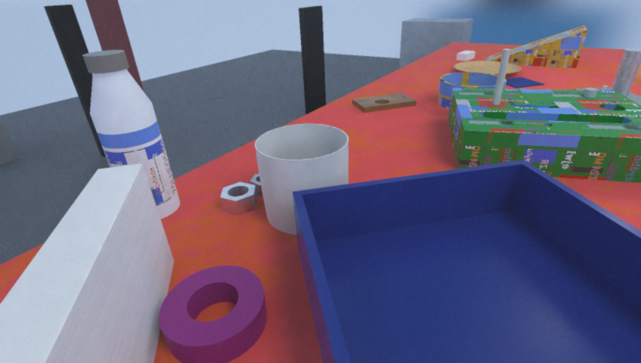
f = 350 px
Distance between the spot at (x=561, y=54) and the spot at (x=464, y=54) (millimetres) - 212 millimetres
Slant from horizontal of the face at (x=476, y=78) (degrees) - 89 deg
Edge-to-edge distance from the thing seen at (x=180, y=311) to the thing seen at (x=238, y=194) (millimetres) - 90 millimetres
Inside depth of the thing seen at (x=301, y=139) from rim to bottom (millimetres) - 70 millimetres
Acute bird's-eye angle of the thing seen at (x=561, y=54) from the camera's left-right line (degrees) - 30 deg
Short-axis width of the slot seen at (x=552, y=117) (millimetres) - 25 millimetres
